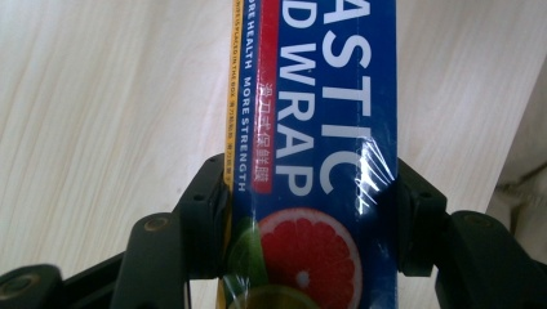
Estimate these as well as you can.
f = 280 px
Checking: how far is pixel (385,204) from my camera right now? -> Pixel (385,204) sits 0.070 m from the camera.
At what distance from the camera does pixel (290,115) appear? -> Seen from the camera, pixel (290,115) lies at a depth of 0.073 m.
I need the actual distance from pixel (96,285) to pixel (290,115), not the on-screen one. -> The vector from pixel (96,285) to pixel (290,115) has a length of 0.060 m.
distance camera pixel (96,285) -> The depth at pixel (96,285) is 0.062 m.
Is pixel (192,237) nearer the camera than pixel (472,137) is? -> yes
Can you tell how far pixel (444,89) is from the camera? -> The camera is separated from pixel (444,89) by 0.216 m.
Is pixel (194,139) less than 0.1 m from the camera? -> no
